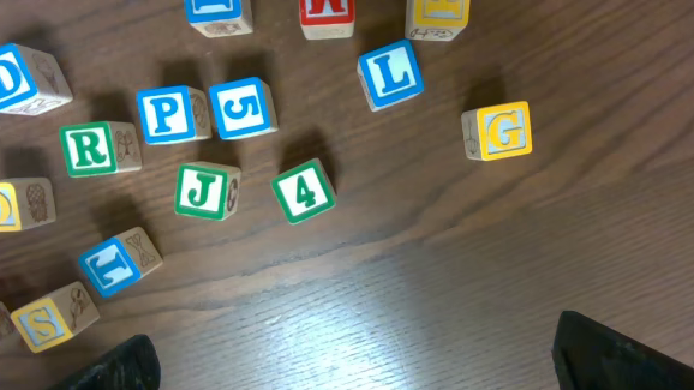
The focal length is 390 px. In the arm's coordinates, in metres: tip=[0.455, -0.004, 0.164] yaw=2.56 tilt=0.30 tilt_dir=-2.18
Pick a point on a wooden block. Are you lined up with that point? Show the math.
Wooden block: pixel (12, 205)
Going straight down, the gripper lands at: (343, 233)
Error right in the picture: about -0.198 m
Error up in the picture: about 0.022 m
Picture right, in the arm's axes = (cos(yaw), sin(yaw)) = (cos(2.56), sin(2.56)) = (-0.836, 0.549)
Picture up, in the arm's axes = (-sin(yaw), cos(yaw)) = (-0.549, -0.836)
Move = error right * picture right + error up * picture up = -0.198 * (-0.836, 0.549) + 0.022 * (-0.549, -0.836) = (0.153, -0.127) m
Target = tip + move = (0.455, -0.004) + (0.153, -0.127) = (0.608, -0.131) m
Length of the move = sqrt(0.153^2 + (-0.127)^2) = 0.199 m
Lined up (within 0.02 m)? 0.199 >= 0.02, so no
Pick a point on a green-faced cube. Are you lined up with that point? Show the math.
Green-faced cube: pixel (100, 144)
Going straight down, the gripper lands at: (343, 233)
Error right in the picture: about -0.141 m
Error up in the picture: about 0.058 m
Picture right, in the arm's axes = (cos(yaw), sin(yaw)) = (cos(2.56), sin(2.56)) = (-0.836, 0.549)
Picture up, in the arm's axes = (-sin(yaw), cos(yaw)) = (-0.549, -0.836)
Move = error right * picture right + error up * picture up = -0.141 * (-0.836, 0.549) + 0.058 * (-0.549, -0.836) = (0.086, -0.126) m
Target = tip + move = (0.455, -0.004) + (0.086, -0.126) = (0.541, -0.130) m
Length of the move = sqrt(0.086^2 + (-0.126)^2) = 0.153 m
Lined up (within 0.02 m)? 0.153 >= 0.02, so no
